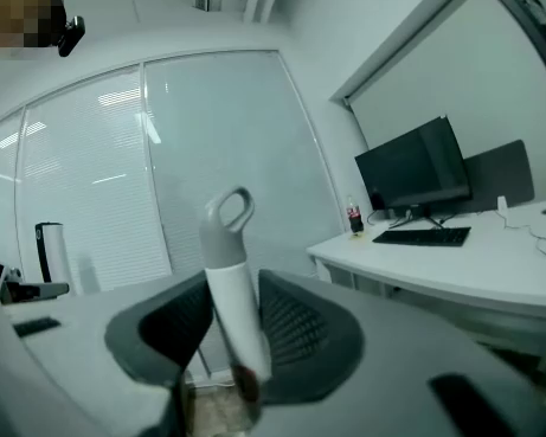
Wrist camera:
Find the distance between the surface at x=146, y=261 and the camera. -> around 84.8 centimeters
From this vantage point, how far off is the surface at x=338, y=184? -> around 122.7 centimeters
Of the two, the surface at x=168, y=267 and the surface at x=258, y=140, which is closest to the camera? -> the surface at x=168, y=267
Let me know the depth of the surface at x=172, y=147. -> around 88.8 centimeters
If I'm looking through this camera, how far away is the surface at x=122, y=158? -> around 78.1 centimeters
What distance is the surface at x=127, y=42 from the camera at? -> around 67.5 centimeters
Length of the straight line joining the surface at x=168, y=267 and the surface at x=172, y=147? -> around 69.4 centimeters
